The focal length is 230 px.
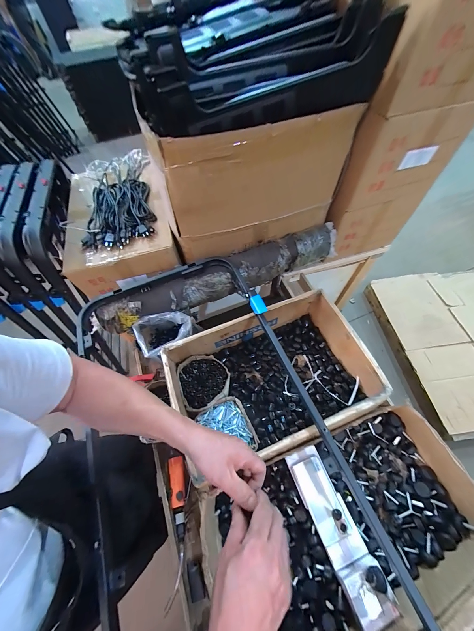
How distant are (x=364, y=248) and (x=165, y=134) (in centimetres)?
86.3

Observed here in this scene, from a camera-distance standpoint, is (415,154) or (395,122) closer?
(395,122)

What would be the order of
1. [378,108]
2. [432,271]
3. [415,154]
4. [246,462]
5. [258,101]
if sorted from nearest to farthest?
[246,462] → [258,101] → [378,108] → [415,154] → [432,271]

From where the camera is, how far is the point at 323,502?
53.6cm

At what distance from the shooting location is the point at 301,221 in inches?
30.76

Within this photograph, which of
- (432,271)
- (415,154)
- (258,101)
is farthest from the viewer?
(432,271)

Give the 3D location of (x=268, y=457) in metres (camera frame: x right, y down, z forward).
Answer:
(0.071, 0.323, 0.520)

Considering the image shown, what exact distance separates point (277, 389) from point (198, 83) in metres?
0.76

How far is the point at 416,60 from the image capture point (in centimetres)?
46.4

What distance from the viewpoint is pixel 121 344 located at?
1.07 m

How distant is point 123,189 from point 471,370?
1.97 meters

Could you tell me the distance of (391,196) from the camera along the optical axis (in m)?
0.77

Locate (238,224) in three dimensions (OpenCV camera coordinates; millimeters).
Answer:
(4, -283, 713)

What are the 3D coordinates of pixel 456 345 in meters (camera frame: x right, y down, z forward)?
(1.314, 0.181, 1.374)

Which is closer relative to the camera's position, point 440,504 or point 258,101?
point 258,101

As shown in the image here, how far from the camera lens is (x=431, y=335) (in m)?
1.43

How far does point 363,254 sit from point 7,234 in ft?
4.16

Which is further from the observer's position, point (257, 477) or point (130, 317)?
point (130, 317)

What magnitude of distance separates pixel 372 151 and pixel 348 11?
27.1 centimetres

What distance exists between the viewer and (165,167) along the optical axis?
1.751ft

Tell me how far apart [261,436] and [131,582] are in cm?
54.6

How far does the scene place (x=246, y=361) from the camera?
782mm

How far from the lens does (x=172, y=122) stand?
1.558 ft
